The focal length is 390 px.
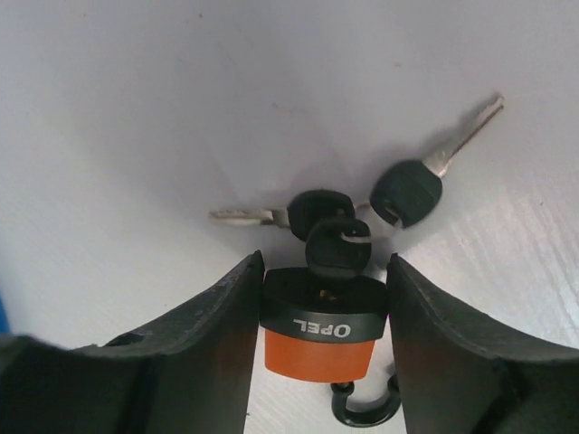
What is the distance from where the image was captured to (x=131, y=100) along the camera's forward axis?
13.9 centimetres

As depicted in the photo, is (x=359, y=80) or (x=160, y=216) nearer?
(x=359, y=80)

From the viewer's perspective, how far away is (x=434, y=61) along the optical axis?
0.119 metres

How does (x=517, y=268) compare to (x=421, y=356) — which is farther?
(x=517, y=268)

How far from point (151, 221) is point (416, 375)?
11.3cm

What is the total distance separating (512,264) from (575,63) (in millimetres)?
75

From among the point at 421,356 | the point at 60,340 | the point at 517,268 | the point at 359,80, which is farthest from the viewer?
the point at 60,340

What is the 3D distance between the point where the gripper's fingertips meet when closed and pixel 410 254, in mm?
33

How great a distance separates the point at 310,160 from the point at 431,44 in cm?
5.4

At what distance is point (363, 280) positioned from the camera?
143 mm

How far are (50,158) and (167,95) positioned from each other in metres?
0.053

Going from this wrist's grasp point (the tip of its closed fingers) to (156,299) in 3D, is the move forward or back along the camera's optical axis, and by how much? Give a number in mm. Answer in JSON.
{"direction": "forward", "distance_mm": 25}

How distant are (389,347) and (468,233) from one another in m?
0.063

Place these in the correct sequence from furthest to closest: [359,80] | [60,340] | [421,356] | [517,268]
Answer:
[60,340] > [517,268] > [359,80] > [421,356]

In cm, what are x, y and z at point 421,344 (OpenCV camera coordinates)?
(3.0, 3.0, 8.7)

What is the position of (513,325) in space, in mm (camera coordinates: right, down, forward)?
(96, 47, 157)

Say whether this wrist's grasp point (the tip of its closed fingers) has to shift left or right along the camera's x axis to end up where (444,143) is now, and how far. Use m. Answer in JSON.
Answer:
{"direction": "right", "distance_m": 0.039}

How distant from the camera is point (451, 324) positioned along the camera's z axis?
80 mm

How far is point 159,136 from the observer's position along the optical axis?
0.468 ft

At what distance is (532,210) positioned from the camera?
0.442 feet

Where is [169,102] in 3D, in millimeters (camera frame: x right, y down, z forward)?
(-40, -39, 137)

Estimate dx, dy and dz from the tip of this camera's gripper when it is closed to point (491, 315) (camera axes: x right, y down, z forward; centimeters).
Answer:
(7.1, 2.4, 0.7)

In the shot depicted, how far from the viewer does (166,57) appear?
0.131 meters

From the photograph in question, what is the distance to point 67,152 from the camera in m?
0.150

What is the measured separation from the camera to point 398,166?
0.133m

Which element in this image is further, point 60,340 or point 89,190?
point 60,340

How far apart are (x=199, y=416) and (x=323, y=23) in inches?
4.34
